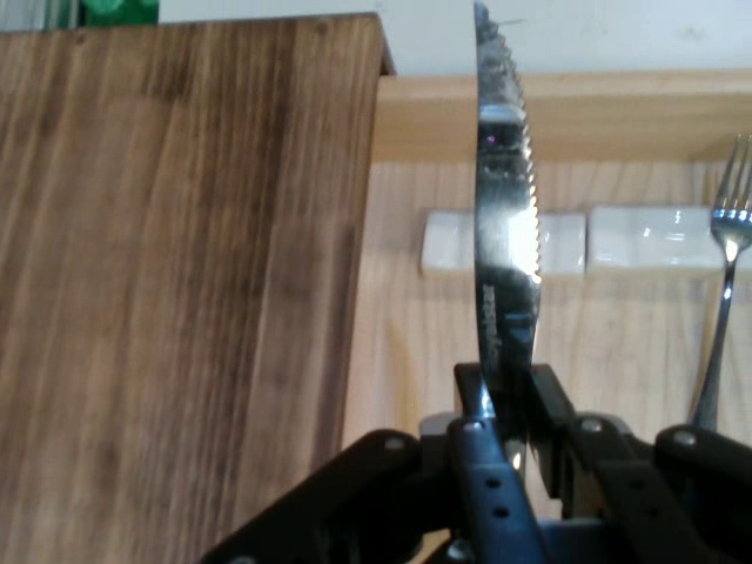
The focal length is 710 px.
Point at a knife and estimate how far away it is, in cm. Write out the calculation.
Location: (508, 281)
Opposite edges: (475, 235), (537, 235)
Size in pixels = 537 - 475 = 62 px
Actual size ≈ 1.5 cm
Distance from the camera = focal length · actual size / size in pixels = 710 · 1.5 / 62 = 17.2 cm
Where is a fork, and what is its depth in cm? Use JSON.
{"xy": [732, 210], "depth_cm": 43.5}
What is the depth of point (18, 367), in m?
0.408
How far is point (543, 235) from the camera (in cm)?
46.0
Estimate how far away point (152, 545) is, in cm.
36.8
